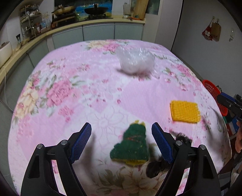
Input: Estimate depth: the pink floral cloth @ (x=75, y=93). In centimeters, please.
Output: Approx. 18.8 cm.
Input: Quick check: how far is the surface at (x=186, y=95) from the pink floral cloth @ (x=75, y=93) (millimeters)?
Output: Approx. 278 mm.
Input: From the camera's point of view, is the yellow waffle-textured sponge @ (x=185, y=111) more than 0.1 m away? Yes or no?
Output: Yes.
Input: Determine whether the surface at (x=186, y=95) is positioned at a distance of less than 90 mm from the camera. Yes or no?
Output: No.
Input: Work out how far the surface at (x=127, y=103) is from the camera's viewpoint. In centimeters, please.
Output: Approx. 18.3 cm.
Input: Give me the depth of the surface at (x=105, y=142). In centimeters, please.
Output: Approx. 13.4 cm.
